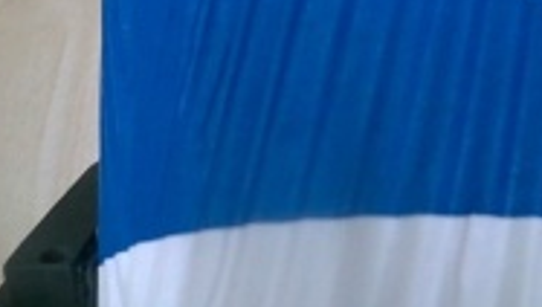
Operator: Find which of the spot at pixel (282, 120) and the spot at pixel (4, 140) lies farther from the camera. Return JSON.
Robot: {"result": "spot at pixel (4, 140)"}
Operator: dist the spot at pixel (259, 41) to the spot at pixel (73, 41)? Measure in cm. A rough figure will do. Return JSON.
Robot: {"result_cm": 17}
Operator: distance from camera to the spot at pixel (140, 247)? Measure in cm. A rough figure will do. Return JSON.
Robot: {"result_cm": 6}
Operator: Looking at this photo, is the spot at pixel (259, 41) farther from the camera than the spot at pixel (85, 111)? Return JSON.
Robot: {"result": false}
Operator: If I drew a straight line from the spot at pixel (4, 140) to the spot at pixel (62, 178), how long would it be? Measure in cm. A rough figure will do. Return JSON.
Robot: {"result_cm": 2}
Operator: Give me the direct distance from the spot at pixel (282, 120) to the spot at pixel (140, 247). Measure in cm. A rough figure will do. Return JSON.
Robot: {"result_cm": 2}
